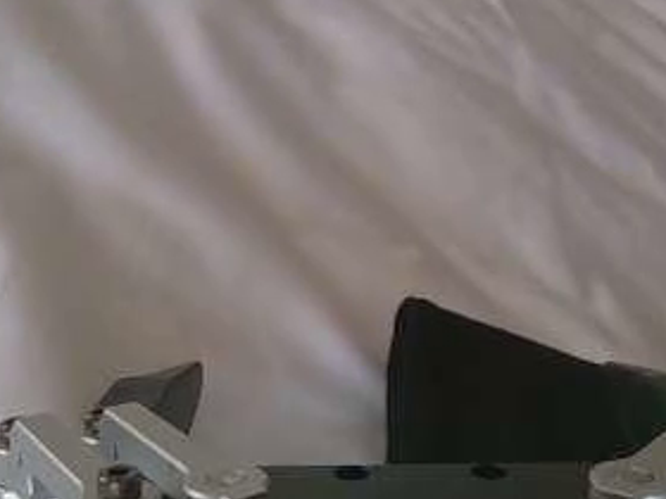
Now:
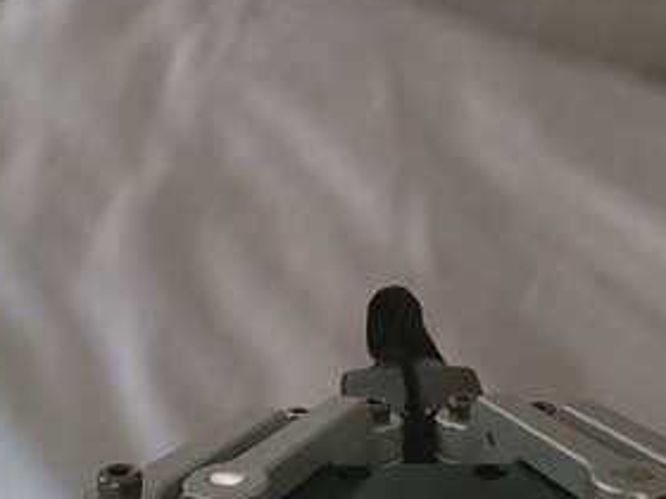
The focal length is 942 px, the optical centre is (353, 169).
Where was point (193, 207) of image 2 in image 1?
out of view
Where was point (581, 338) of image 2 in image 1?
[659, 84]
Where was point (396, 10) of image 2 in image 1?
out of view
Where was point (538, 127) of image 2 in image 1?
out of view
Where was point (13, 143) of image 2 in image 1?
out of view
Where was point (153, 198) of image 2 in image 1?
out of view
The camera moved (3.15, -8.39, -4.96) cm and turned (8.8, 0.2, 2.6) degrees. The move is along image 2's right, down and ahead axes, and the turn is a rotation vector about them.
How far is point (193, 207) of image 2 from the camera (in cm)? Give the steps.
Match in image 1: out of view, so can't triangulate
Estimated depth ≈ 62.5 cm
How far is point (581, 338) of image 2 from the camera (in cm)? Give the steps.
Match in image 1: (659, 84)
Lens distortion: small
With the camera's turn undone = (659, 84) rotated by (-8.8, -0.2, -2.6) degrees = (654, 215)
Shift in y = 215 − 338 = -123 px
Pixels from centre = 215 − 169 = 46 px
Depth = (focal length × move down − pixels from centre × move ahead) / shift = (942 × (-8.39) − 46 × (-4.96)) / (-123) = (-7903.38 − (-228.16)) / (-123) = -7675.22 / (-123) = 62.4 cm
